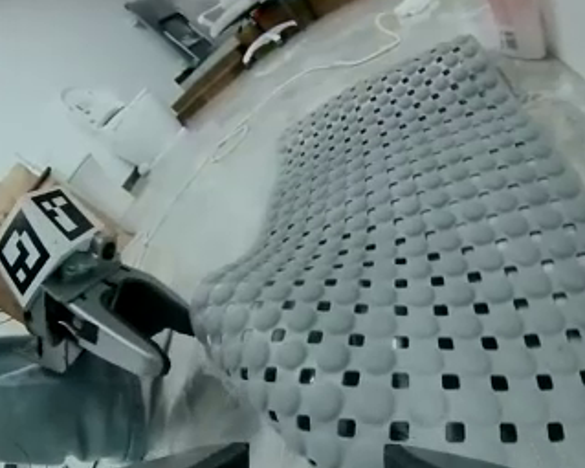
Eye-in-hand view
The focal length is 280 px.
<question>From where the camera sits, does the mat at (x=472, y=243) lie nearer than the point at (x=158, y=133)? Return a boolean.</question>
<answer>true</answer>
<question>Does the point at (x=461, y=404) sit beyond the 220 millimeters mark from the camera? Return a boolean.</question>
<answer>false</answer>
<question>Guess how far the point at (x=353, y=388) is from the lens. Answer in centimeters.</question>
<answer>14.3 centimeters</answer>
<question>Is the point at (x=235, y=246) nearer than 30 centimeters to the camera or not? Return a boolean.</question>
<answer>false</answer>
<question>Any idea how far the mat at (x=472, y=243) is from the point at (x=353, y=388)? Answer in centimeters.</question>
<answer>11.7 centimeters</answer>
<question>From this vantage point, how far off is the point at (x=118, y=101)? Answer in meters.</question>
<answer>2.159 meters</answer>
